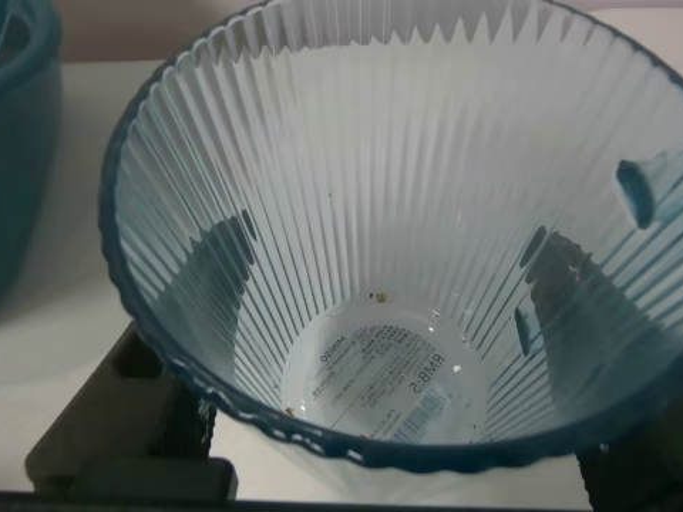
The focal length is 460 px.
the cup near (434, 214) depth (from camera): 15.0 cm
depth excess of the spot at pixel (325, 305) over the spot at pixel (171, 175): 6.6 cm
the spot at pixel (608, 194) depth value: 10.7 cm
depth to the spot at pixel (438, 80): 12.6 cm
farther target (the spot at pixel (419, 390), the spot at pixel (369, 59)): the spot at pixel (419, 390)
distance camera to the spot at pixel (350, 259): 16.2 cm
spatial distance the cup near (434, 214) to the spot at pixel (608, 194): 5.4 cm
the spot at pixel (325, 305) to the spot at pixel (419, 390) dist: 4.4 cm
